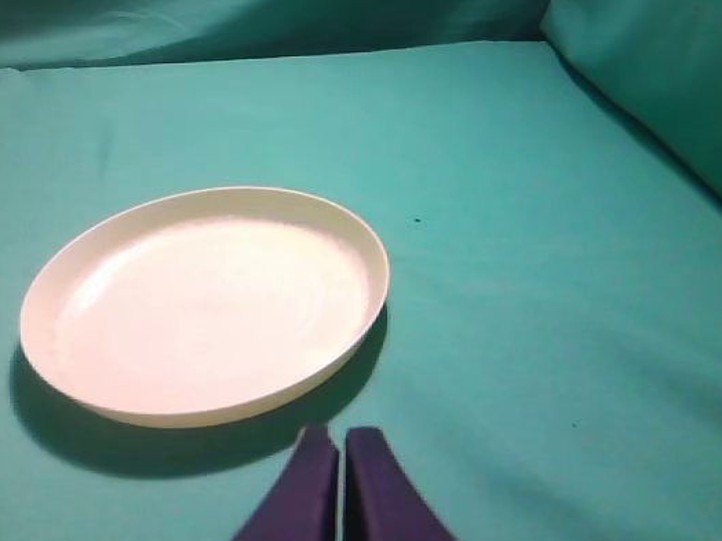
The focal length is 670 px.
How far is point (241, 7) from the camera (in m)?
0.609
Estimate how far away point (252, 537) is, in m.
0.079
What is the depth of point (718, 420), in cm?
27.9
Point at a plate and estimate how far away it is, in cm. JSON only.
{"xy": [204, 299], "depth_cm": 35.3}
